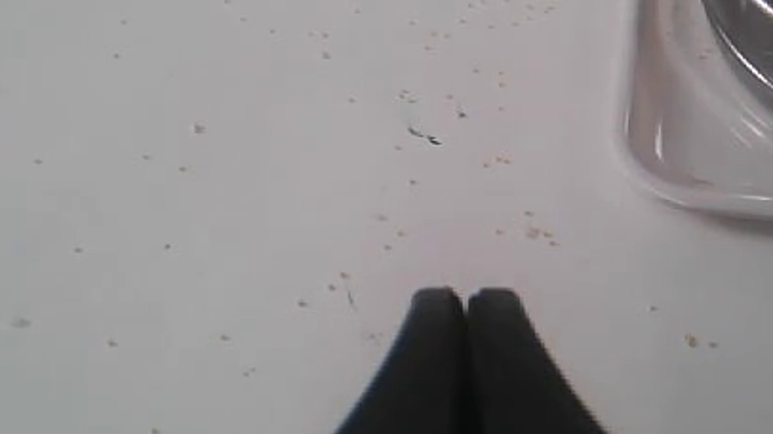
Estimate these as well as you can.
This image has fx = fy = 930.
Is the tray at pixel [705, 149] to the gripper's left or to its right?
right
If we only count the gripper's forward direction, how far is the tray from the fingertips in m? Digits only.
0.188
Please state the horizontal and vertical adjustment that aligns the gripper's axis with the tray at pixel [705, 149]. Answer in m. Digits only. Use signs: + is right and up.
0.083, -0.051
